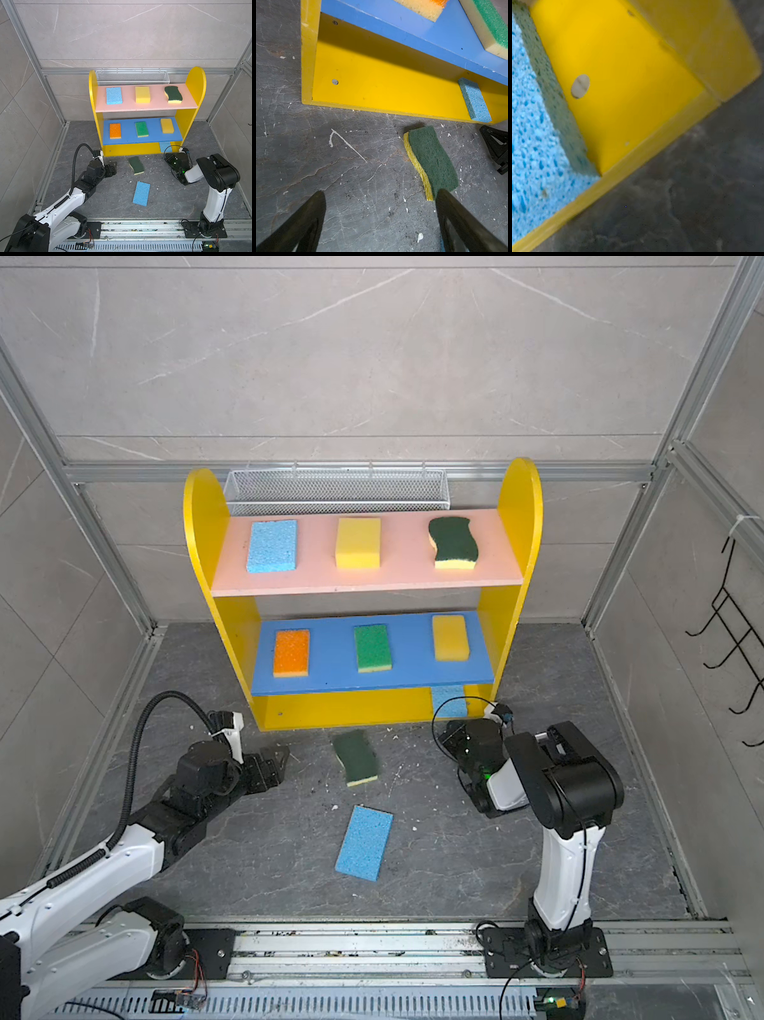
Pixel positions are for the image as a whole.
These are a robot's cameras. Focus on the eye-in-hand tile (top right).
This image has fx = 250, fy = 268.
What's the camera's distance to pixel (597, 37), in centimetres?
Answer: 10.5 centimetres from the camera.
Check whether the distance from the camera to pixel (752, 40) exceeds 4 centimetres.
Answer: Yep
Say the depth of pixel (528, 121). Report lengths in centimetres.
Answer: It's roughly 9.0 centimetres from the lens.
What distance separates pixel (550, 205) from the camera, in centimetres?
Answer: It's about 7.9 centimetres away.
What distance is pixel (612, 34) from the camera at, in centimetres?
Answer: About 10.1 centimetres.
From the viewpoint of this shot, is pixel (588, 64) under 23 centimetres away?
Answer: Yep
